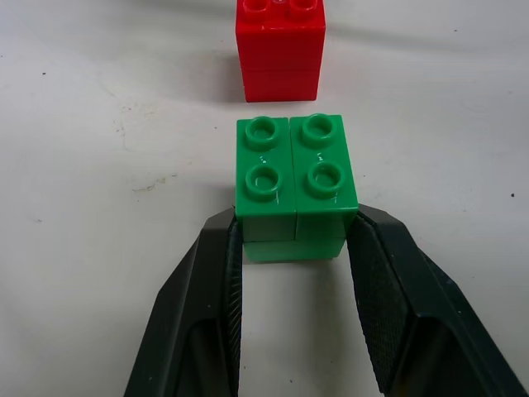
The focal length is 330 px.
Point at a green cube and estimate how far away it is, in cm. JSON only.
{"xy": [265, 198], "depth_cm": 8.6}
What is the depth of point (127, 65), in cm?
16.4
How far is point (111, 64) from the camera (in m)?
0.166
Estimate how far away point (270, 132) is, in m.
0.100
